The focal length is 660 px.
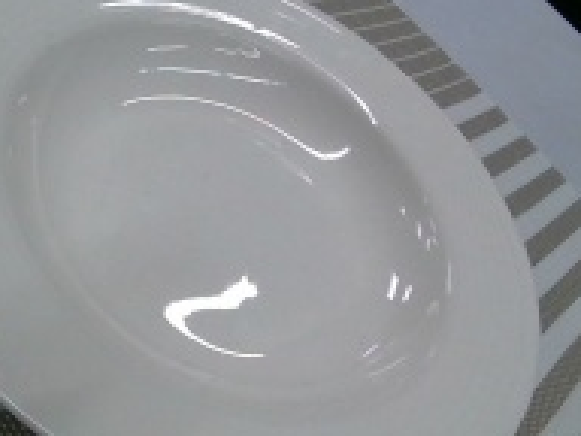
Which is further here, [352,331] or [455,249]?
[455,249]

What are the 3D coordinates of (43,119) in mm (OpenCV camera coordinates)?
(-77, -30, 199)

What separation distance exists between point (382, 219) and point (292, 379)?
85 millimetres

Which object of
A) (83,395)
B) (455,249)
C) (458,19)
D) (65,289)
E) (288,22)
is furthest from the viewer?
(458,19)

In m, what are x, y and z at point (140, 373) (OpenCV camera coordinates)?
(-0.037, 0.038, 0.158)

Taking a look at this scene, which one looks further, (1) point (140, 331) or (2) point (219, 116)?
(2) point (219, 116)

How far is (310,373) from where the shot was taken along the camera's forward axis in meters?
0.20

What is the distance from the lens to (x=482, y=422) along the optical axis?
190 millimetres

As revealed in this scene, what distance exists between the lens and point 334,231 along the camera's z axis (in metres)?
0.26

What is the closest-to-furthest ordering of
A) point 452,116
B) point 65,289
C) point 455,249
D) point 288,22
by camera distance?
point 65,289
point 455,249
point 288,22
point 452,116

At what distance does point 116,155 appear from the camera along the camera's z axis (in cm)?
21.9

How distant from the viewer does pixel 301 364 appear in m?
0.20

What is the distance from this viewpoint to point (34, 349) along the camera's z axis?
141 millimetres

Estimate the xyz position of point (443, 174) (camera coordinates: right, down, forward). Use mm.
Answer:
(59, -17, 263)

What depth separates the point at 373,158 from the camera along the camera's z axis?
0.872ft

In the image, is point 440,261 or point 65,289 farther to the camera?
point 440,261

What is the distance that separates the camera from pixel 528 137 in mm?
388

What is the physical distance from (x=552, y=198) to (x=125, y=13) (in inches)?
9.52

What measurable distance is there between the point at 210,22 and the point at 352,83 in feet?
0.21

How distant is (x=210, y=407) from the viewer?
0.533ft

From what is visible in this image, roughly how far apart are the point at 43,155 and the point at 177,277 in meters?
0.06

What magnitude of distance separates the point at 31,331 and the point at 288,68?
0.532 feet

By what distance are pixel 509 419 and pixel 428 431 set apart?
28mm
